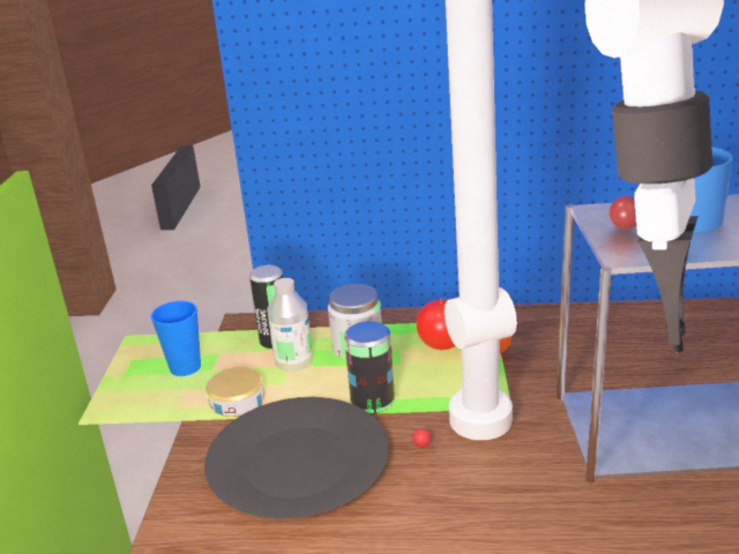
[request] How far is it from the can at [234, 391] over to the ball at [624, 212]? Use a full sentence.
[reply] In the real scene, the can at [234, 391] and the ball at [624, 212] are separated by 2.0 feet, point to point.
[request] distance from camera to the cup at [178, 336]? Use a full sentence.
[reply] Measured from the camera, the cup at [178, 336] is 4.2 feet away.
[request] Assess if the plate at [296, 457] is at a larger distance from the camera than the ball at [624, 212]. (yes/no)
[reply] yes
